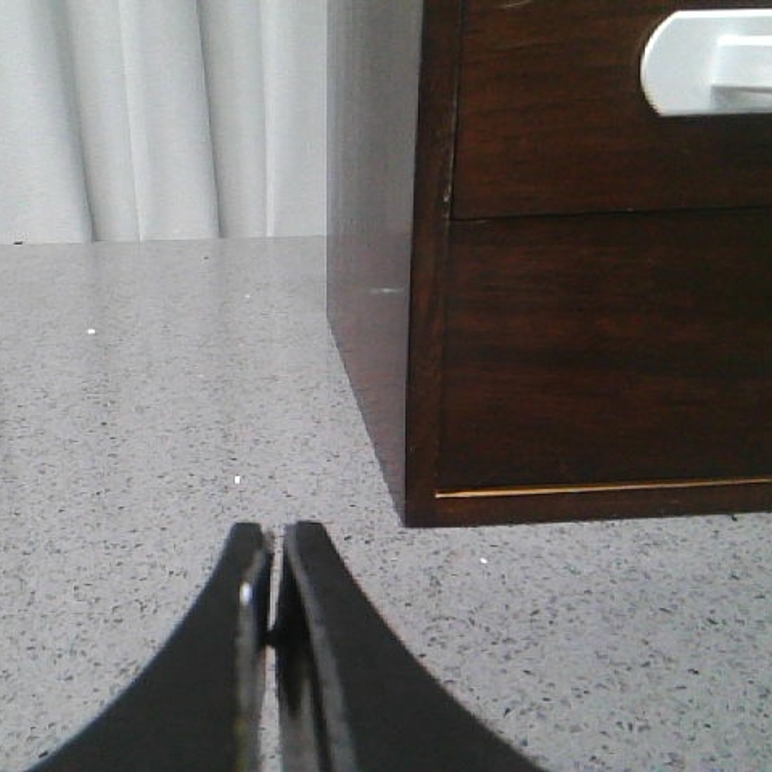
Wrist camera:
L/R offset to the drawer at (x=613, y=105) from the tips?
10.8cm to the right
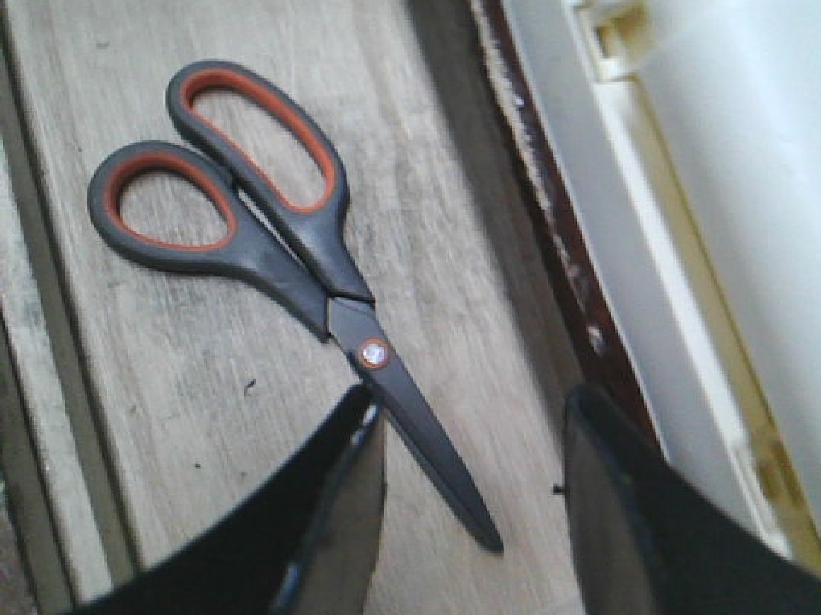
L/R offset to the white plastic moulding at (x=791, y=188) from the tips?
6.7cm to the right
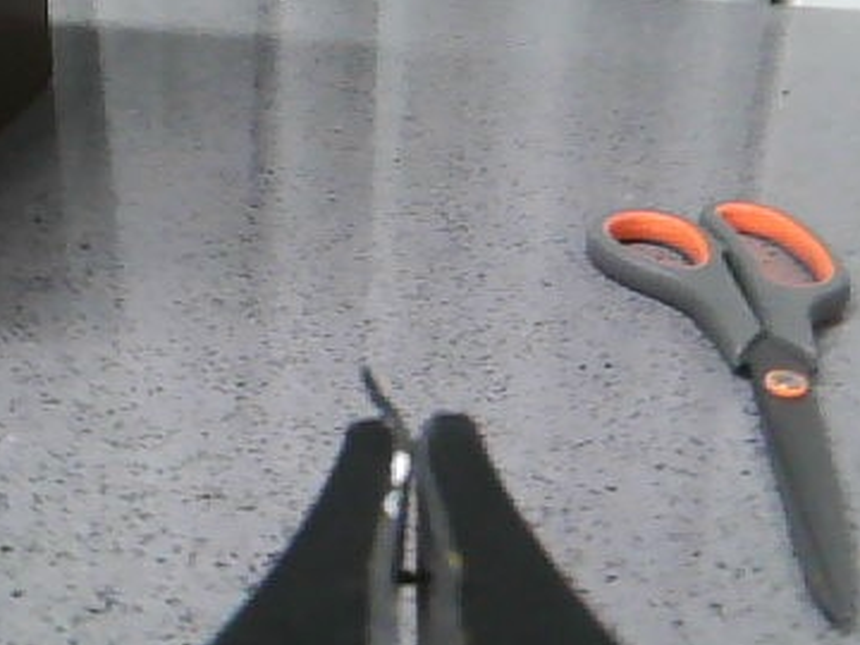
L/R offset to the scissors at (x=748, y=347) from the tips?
9.3cm to the right
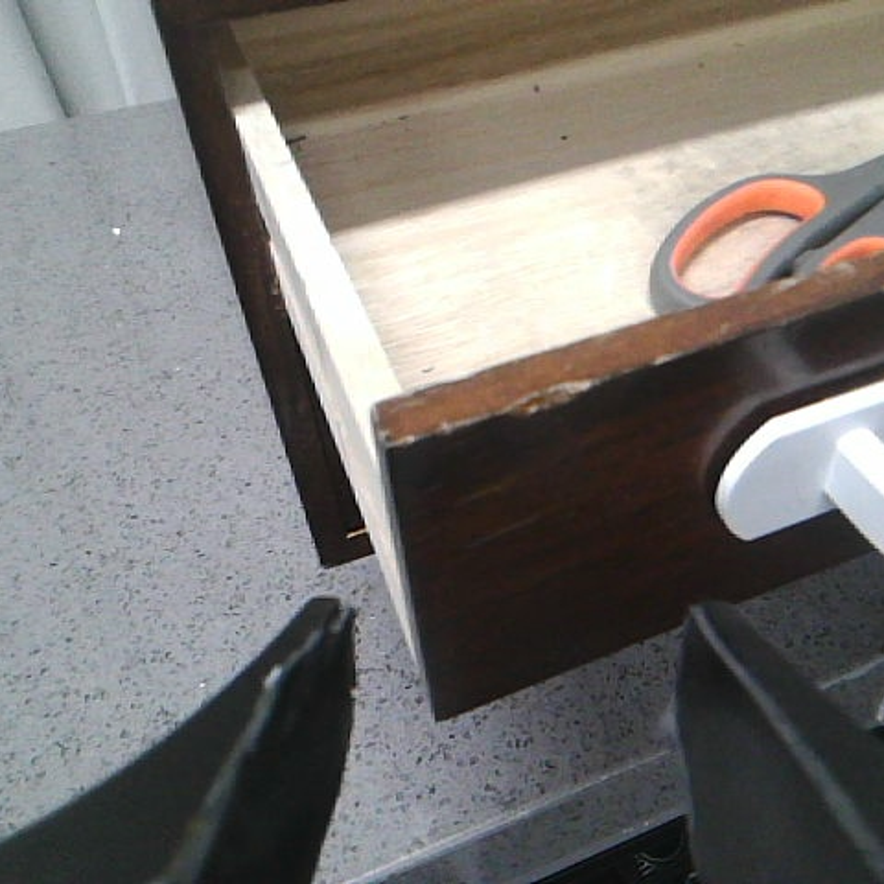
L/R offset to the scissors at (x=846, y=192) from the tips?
10.6cm to the right
